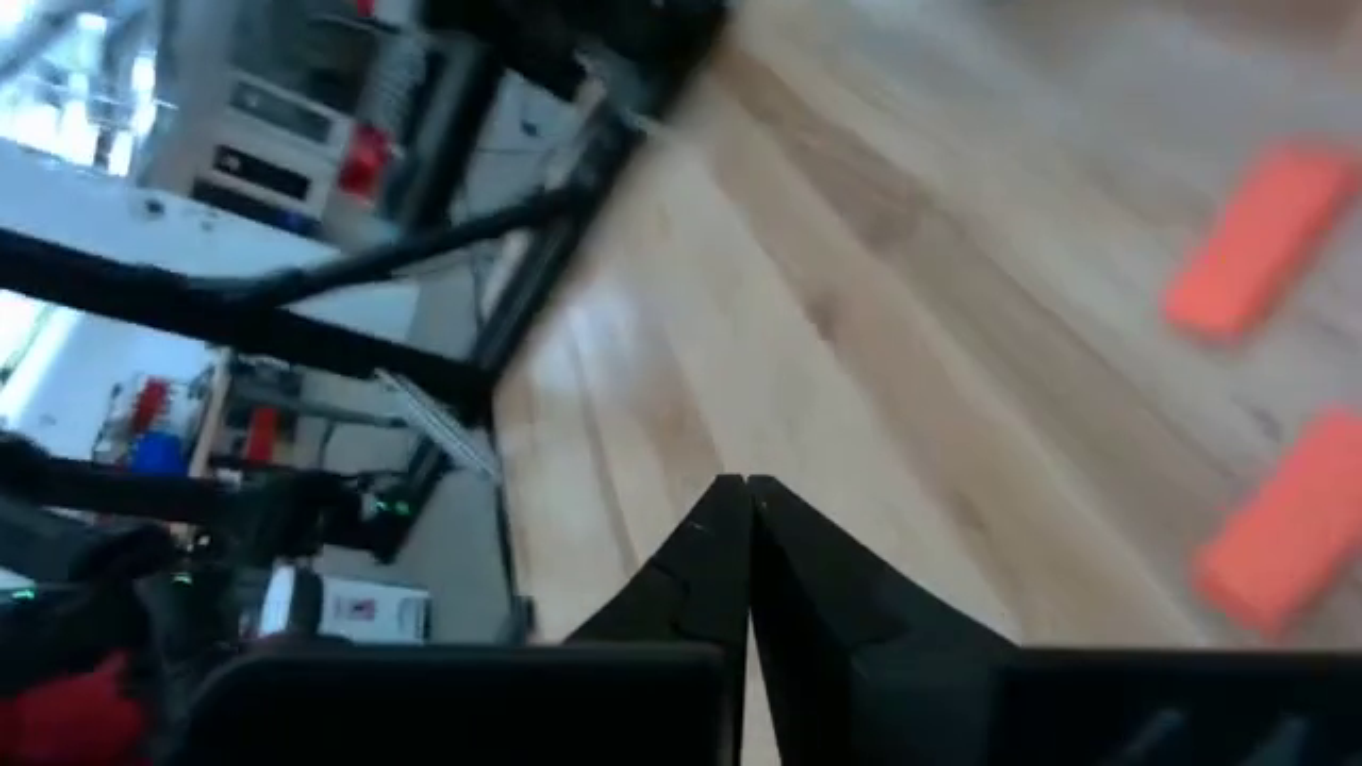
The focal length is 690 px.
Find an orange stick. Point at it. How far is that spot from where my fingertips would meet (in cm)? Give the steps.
Where the fingertips would meet: pixel (748, 502), depth: about 10.9 cm
Orange stick: pixel (1299, 190), depth: about 19.5 cm
Forward = object depth - fingertip depth = 19.5 - 10.9 = 8.6 cm
Right of the fingertips: about 16.6 cm
Down from the fingertips: about -7.4 cm
Total distance = sqrt(forward^2 + right^2 + down^2) = sqrt(8.6^2 + 16.6^2 + (-7.4)^2) = 20.1 cm
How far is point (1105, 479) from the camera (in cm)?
21.8
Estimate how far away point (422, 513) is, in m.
0.756
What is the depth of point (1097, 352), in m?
0.230
